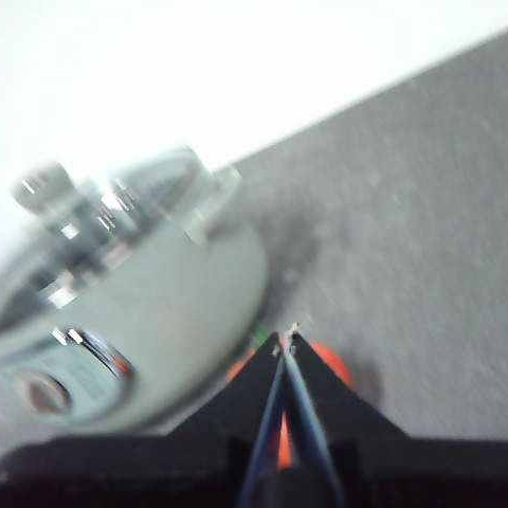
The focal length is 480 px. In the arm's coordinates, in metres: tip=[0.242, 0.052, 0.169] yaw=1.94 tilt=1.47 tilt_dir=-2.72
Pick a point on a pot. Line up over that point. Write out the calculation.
Pot: at (123, 319)
Where the gripper would land: below the picture
Error right in the picture ≈ -0.147 m
Error up in the picture ≈ 0.164 m
Picture right, in the arm's axes = (cos(yaw), sin(yaw)) = (cos(1.94), sin(1.94)) = (-0.361, 0.933)
Picture up, in the arm's axes = (-sin(yaw), cos(yaw)) = (-0.933, -0.361)
Move = error right × picture right + error up × picture up = -0.147 × (-0.361, 0.933) + 0.164 × (-0.933, -0.361) = (-0.100, -0.196) m
Goal = tip + move = (0.242, 0.052) + (-0.100, -0.196) = (0.142, -0.144) m
Distance to move = √((-0.100)² + (-0.196)²) = 0.220 m
Lined up before the move (within 0.02 m)? 0.220 ≥ 0.02, so no
